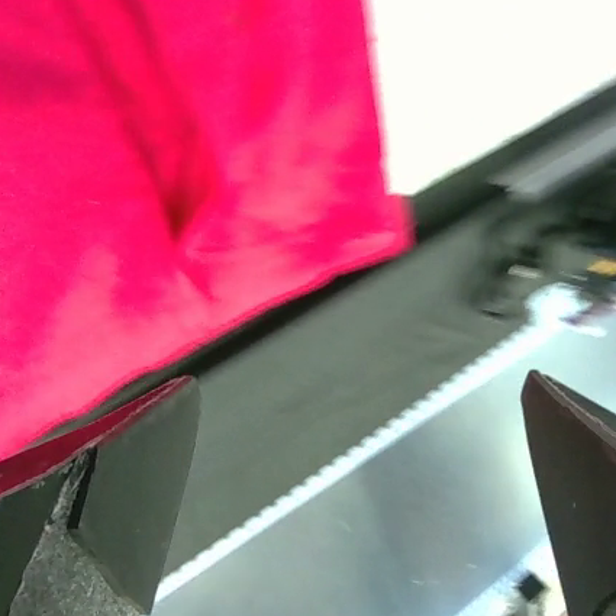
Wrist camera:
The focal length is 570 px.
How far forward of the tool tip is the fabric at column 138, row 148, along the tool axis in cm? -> 10.5cm or so.
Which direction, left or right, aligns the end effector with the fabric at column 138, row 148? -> Left, I think.
